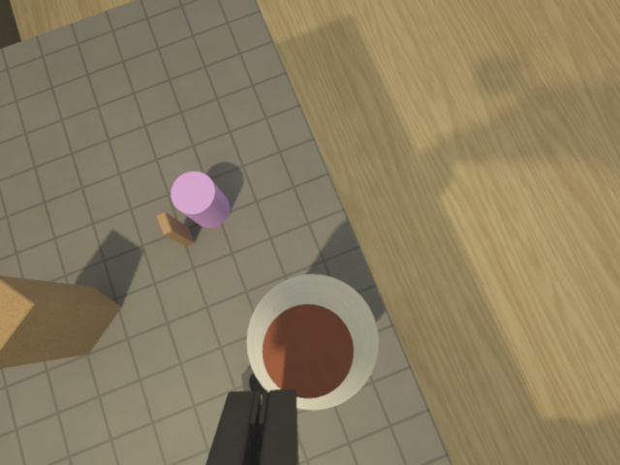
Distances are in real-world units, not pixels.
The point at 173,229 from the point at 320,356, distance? 7.4 inches
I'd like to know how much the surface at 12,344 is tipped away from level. 90°
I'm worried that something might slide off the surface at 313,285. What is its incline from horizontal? 65°
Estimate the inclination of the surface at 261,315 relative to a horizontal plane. 65°
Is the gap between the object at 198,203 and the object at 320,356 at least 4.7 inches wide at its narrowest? No
